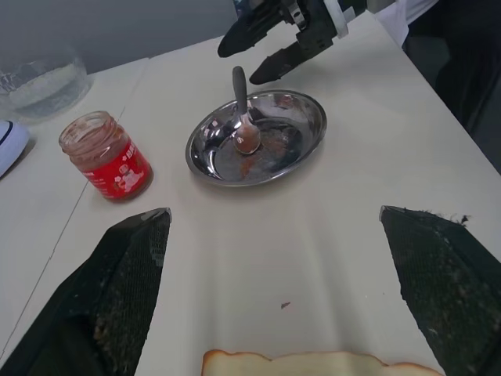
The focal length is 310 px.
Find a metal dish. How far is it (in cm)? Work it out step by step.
Location: (297, 148)
Endpoints: (187, 164), (325, 114)
Size in pixels = √((325 - 187)² + (164 - 114)²) = 147 px
Real size ≈ 14.3 cm
Distance from the camera = focal length × real size / size in pixels = 310 × 14.3 / 147 = 30.2 cm
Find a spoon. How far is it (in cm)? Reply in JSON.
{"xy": [242, 108], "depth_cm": 32.9}
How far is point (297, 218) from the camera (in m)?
0.257
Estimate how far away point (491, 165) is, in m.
0.242
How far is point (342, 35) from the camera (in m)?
0.301
